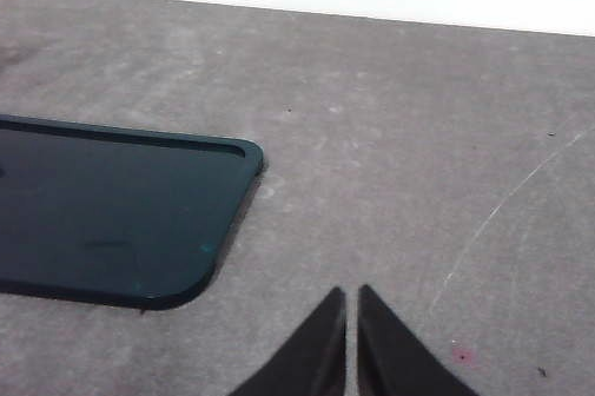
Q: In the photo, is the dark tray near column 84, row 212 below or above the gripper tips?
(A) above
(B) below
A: A
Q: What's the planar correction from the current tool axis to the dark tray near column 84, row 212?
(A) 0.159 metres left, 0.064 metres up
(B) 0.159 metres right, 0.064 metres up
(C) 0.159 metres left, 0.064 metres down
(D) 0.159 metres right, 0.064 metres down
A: C
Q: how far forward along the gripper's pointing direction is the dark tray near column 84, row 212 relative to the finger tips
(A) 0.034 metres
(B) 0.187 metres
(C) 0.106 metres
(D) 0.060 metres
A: B
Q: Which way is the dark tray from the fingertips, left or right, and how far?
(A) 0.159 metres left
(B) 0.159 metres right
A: A
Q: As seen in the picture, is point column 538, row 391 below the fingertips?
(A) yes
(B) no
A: A
